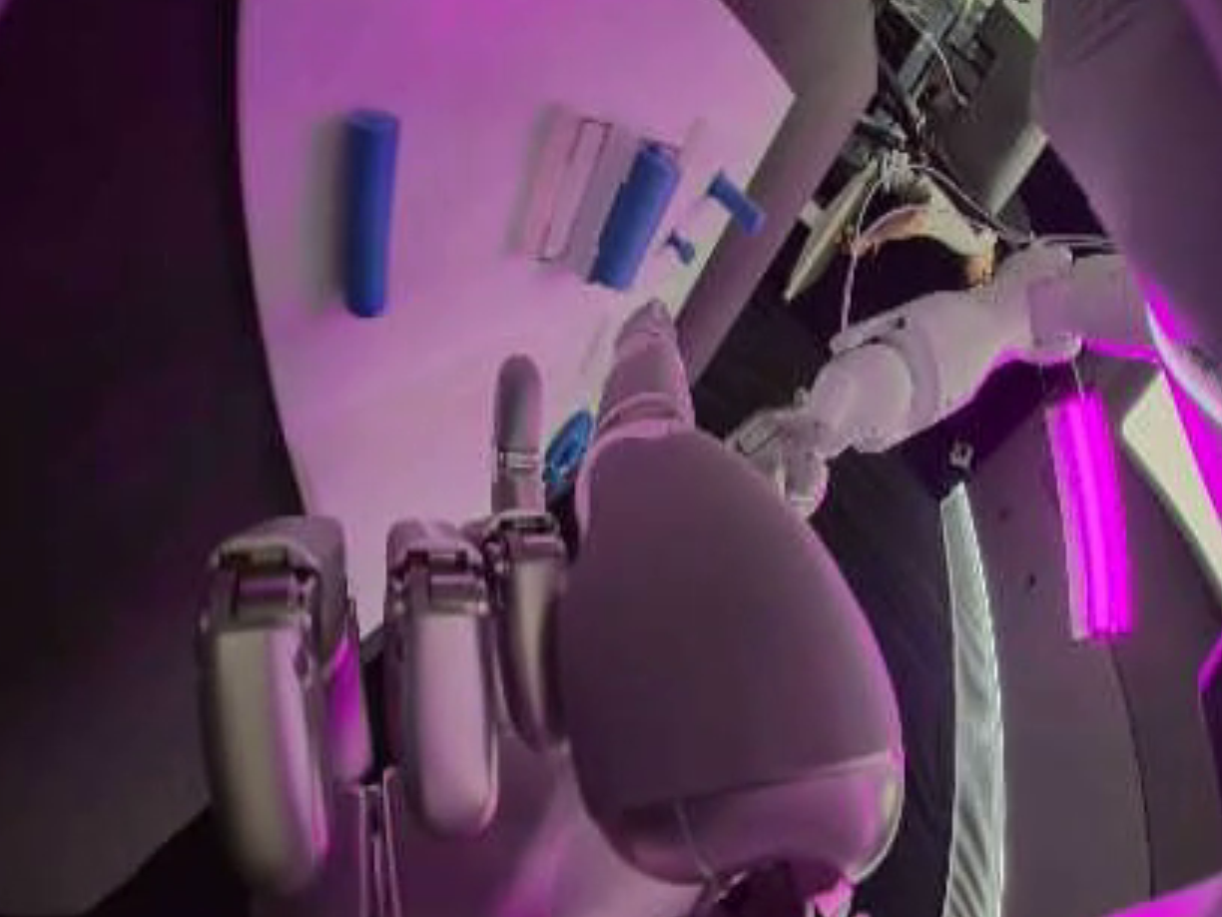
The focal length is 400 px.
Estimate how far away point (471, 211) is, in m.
0.137
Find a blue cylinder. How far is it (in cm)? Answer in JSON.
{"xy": [372, 139], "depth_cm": 7.8}
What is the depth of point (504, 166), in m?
0.134
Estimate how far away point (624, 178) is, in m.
0.164
